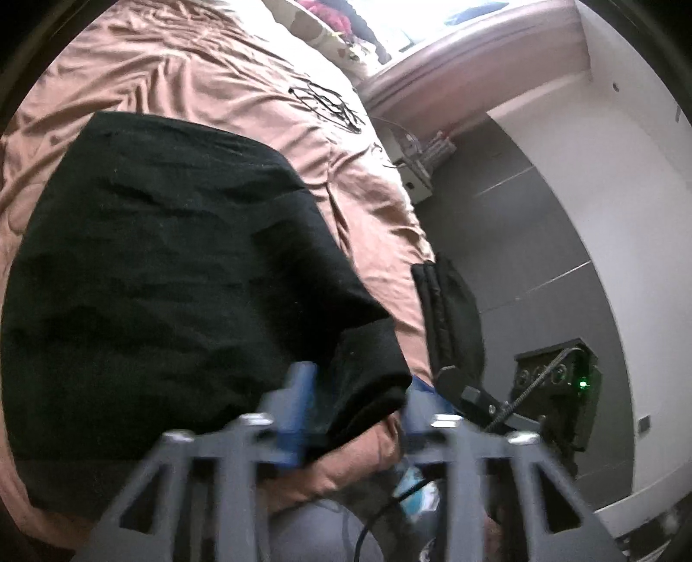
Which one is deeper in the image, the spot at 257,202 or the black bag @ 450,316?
black bag @ 450,316
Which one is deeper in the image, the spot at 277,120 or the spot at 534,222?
spot at 534,222
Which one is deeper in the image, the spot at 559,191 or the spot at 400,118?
spot at 400,118
